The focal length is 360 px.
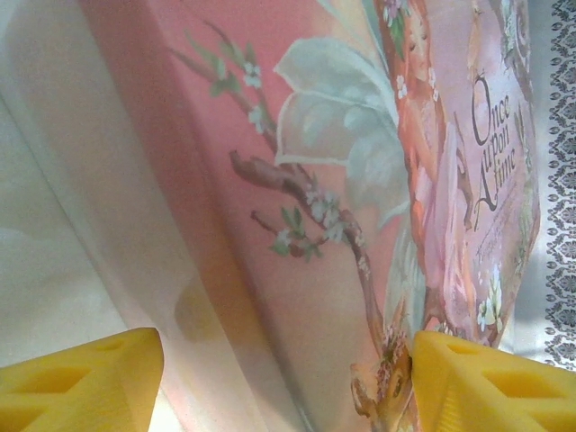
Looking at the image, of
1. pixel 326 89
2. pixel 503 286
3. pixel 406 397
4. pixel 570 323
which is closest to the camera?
pixel 326 89

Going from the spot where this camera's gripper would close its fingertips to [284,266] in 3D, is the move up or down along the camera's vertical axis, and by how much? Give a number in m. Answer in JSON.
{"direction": "up", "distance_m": 0.026}

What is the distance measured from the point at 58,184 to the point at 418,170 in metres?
0.10

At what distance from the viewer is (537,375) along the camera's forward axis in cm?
6.9

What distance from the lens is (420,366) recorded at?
0.09m

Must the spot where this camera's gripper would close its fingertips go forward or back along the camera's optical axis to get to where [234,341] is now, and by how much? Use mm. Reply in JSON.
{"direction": "back", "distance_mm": 24}

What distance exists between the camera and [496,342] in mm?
164

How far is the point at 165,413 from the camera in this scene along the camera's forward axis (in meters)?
0.14

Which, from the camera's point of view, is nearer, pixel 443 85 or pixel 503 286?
pixel 443 85

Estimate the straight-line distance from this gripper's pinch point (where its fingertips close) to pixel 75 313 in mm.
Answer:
69

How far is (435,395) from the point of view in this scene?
0.08 m

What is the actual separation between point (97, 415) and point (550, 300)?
77.3 cm

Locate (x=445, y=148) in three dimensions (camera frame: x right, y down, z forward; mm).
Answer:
(50, -22, 108)

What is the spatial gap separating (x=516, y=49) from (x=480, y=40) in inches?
2.61

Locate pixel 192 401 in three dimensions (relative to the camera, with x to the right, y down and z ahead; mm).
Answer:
(-28, 57, 109)

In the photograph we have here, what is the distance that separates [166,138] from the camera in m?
0.06

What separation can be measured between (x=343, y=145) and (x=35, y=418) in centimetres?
6.9

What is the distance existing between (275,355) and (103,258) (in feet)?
0.24

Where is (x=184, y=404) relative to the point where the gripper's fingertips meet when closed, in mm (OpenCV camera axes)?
(-33, 28, 23)

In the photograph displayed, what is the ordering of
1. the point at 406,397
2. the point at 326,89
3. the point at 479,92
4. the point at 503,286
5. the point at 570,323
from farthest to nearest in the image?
the point at 570,323 > the point at 503,286 > the point at 479,92 > the point at 406,397 > the point at 326,89

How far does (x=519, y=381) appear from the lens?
2.79 inches

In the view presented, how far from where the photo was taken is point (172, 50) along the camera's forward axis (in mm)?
47

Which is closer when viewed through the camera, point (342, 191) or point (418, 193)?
point (342, 191)

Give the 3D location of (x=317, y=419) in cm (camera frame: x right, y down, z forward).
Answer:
(0.7, 3.9, 6.8)

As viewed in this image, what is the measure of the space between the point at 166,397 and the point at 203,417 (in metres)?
0.03

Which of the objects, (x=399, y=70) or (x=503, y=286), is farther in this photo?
(x=503, y=286)

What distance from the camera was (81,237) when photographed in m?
0.11
